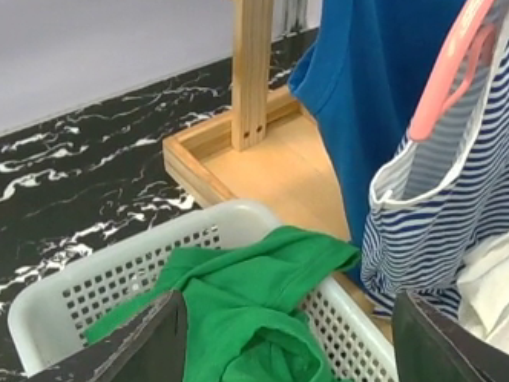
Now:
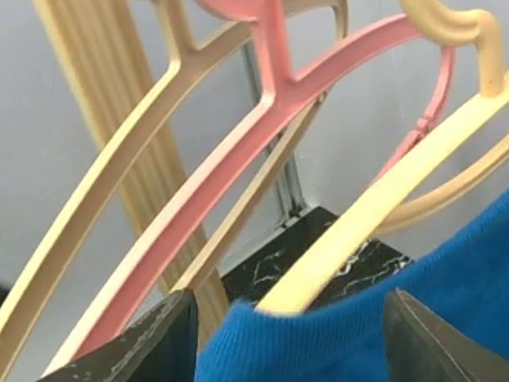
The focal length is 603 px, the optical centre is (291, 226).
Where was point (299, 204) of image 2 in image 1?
[302, 22]
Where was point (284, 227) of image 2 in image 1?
[286, 36]
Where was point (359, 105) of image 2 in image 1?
out of view
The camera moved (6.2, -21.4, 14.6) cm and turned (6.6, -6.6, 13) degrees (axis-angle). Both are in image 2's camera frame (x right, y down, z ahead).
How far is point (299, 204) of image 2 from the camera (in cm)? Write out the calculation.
Same point in image 1: (302, 22)
Lens distortion: small
Without the rotation = (302, 22) rotated by (-6.6, 6.6, -13) degrees = (333, 91)
Disparity in y = 91 - 204 = -113 px
Pixels from centre = 91 - 226 = -135 px
Depth = (focal length * move down - pixels from centre * move ahead) / disparity = (603 * (-21.4) - (-135) * 14.6) / (-113) = (-12904.2 - (-1971)) / (-113) = -10933.2 / (-113) = 96.8 cm
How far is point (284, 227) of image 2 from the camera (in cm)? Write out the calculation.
Same point in image 1: (286, 36)
Lens distortion: small
Without the rotation = (286, 36) rotated by (-6.6, 6.6, -13) degrees = (320, 107)
Disparity in y = 107 - 227 = -120 px
Pixels from centre = 107 - 226 = -119 px
Depth = (focal length * move down - pixels from centre * move ahead) / disparity = (603 * (-21.4) - (-119) * 14.6) / (-120) = (-12904.2 - (-1737.4)) / (-120) = -11166.8 / (-120) = 93.1 cm
